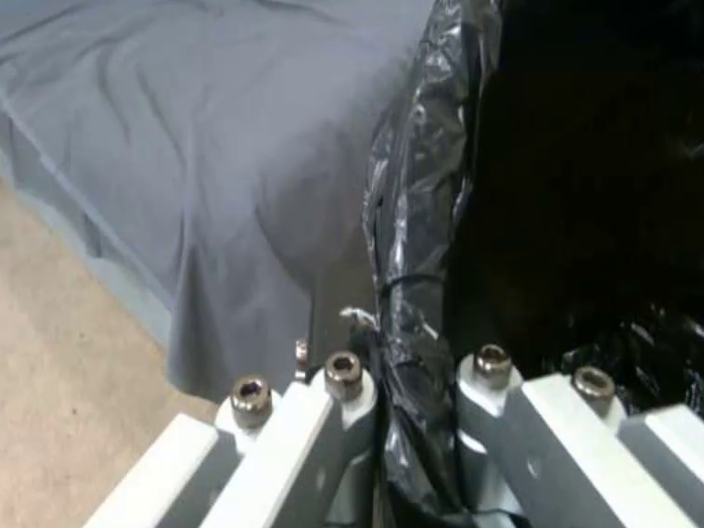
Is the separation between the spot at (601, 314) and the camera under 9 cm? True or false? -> False
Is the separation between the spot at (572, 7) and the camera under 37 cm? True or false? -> True
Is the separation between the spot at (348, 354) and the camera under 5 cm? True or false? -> False
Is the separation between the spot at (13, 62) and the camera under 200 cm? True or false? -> True
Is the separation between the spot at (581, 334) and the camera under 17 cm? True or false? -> False
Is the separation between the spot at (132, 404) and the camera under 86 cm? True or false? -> True
